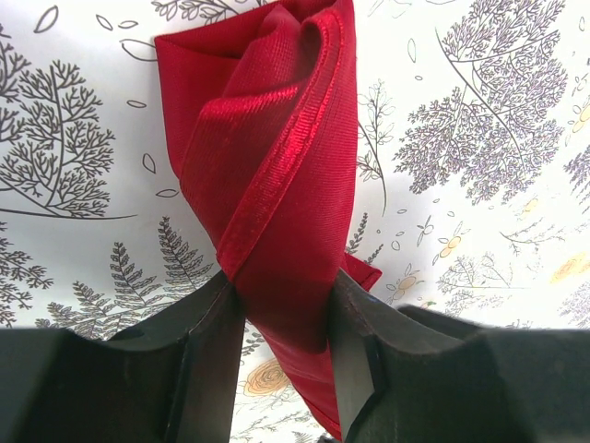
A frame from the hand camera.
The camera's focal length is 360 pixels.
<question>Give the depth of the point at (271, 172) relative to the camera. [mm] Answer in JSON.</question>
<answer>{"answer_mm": 94}</answer>
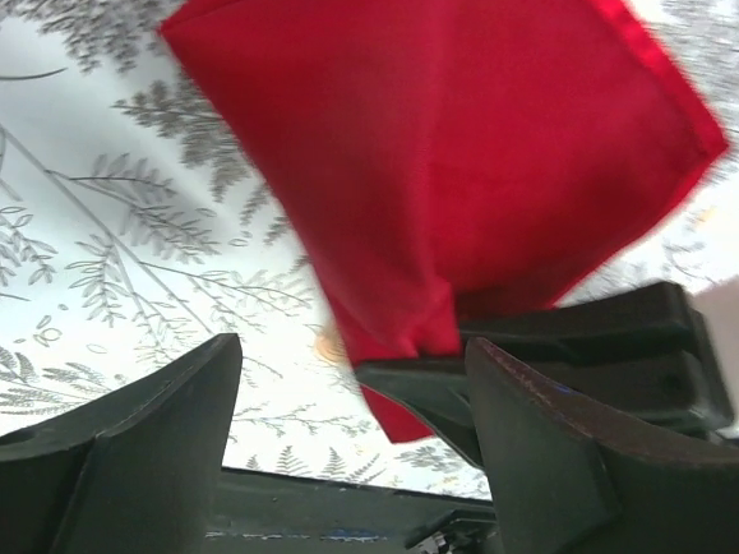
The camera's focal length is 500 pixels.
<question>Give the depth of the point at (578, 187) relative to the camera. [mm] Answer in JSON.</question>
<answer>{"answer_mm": 208}</answer>
